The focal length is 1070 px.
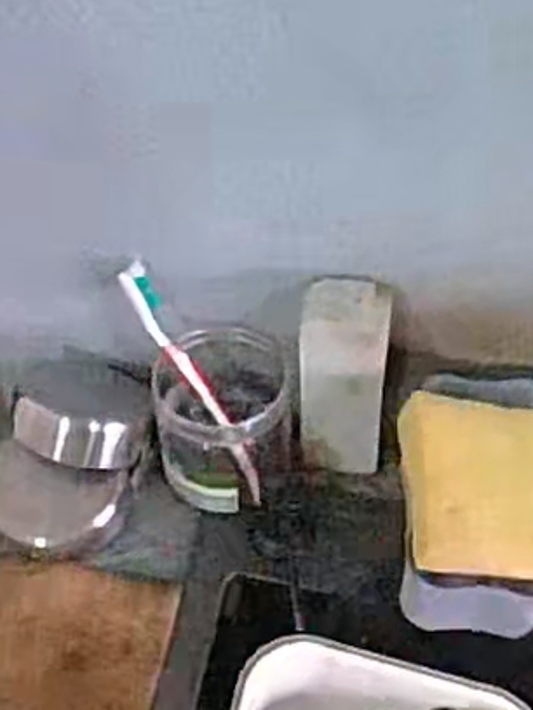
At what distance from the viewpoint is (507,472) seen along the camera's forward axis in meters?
0.603

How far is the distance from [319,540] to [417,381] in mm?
124

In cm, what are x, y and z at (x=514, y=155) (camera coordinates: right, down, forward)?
(13.0, -10.5, 57.3)

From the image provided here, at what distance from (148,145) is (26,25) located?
9.9 cm

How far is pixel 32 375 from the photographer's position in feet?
2.652

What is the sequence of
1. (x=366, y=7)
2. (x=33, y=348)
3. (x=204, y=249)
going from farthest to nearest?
(x=33, y=348) → (x=204, y=249) → (x=366, y=7)

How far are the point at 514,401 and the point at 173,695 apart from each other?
28.5 centimetres

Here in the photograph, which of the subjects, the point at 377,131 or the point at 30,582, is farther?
the point at 30,582

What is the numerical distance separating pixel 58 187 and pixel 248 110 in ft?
0.460

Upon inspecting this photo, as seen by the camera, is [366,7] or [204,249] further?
[204,249]

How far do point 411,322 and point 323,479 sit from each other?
0.418 feet

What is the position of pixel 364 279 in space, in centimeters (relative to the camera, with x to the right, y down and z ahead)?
(5.9, -4.6, 65.3)

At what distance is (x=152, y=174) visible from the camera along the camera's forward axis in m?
0.630

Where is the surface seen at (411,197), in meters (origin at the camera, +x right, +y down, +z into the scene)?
(0.081, -0.089, 0.611)

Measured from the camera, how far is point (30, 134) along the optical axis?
622 millimetres

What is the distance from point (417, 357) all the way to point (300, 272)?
0.098 meters

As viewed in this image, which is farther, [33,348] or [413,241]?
[33,348]

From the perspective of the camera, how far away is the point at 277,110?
579 mm

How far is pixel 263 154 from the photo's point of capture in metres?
0.610

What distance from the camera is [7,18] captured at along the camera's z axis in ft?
1.804

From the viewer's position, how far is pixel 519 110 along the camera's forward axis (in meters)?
0.555

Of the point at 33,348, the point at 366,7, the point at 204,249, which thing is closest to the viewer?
the point at 366,7

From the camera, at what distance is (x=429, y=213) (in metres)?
0.616
